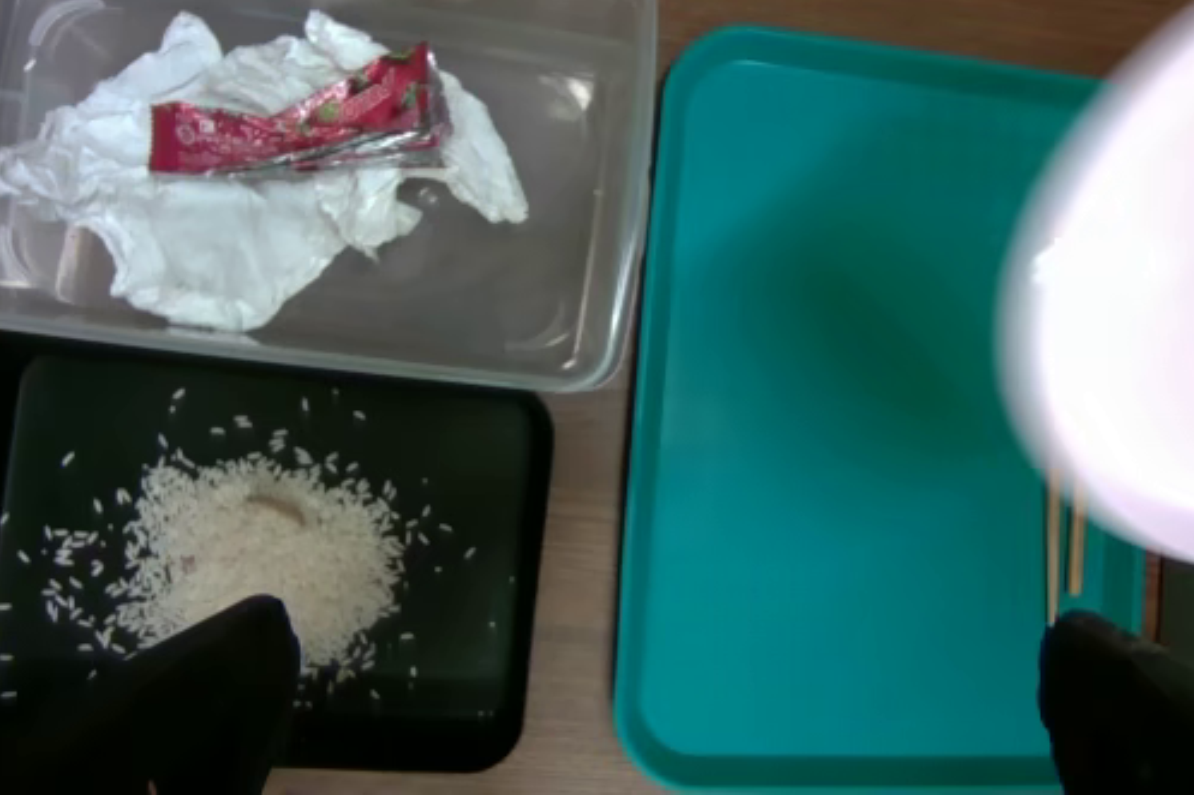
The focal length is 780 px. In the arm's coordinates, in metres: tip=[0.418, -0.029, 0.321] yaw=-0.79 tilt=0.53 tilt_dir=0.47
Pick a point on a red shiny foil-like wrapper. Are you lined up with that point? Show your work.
Red shiny foil-like wrapper: at (373, 121)
Spot straight below the gripper: (563, 456)
Gap right in the picture ≈ -0.093 m
Gap up in the picture ≈ 0.158 m
Picture right, in the arm's axes = (cos(yaw), sin(yaw)) = (cos(-0.79), sin(-0.79)) = (0.704, -0.710)
Picture up, in the arm's axes = (-sin(yaw), cos(yaw)) = (0.710, 0.704)
Move = gap right × picture right + gap up × picture up = -0.093 × (0.704, -0.710) + 0.158 × (0.710, 0.704) = (0.047, 0.177) m
Target = tip + move = (0.418, -0.029) + (0.047, 0.177) = (0.465, 0.148) m
Length of the move = √(0.047² + 0.177²) = 0.183 m
Lined up (within 0.02 m)? 0.183 ≥ 0.02, so no
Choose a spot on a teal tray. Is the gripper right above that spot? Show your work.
Teal tray: at (832, 628)
Spot straight below the gripper: (563, 456)
Gap right in the picture ≈ 0.150 m
Gap up in the picture ≈ -0.097 m
Picture right, in the arm's axes = (cos(yaw), sin(yaw)) = (cos(-0.79), sin(-0.79)) = (0.704, -0.710)
Picture up, in the arm's axes = (-sin(yaw), cos(yaw)) = (0.710, 0.704)
Move = gap right × picture right + gap up × picture up = 0.150 × (0.704, -0.710) + (-0.097) × (0.710, 0.704) = (0.037, -0.175) m
Target = tip + move = (0.418, -0.029) + (0.037, -0.175) = (0.455, -0.204) m
Length of the move = √(0.037² + (-0.175)²) = 0.179 m
Lined up (within 0.02 m)? 0.179 ≥ 0.02, so no
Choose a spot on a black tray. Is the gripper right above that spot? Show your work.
Black tray: at (42, 399)
Spot straight below the gripper: (563, 456)
Gap right in the picture ≈ -0.253 m
Gap up in the picture ≈ 0.026 m
Picture right, in the arm's axes = (cos(yaw), sin(yaw)) = (cos(-0.79), sin(-0.79)) = (0.704, -0.710)
Picture up, in the arm's axes = (-sin(yaw), cos(yaw)) = (0.710, 0.704)
Move = gap right × picture right + gap up × picture up = -0.253 × (0.704, -0.710) + 0.026 × (0.710, 0.704) = (-0.160, 0.198) m
Target = tip + move = (0.418, -0.029) + (-0.160, 0.198) = (0.258, 0.169) m
Length of the move = √((-0.160)² + 0.198²) = 0.255 m
Lined up (within 0.02 m)? 0.255 ≥ 0.02, so no
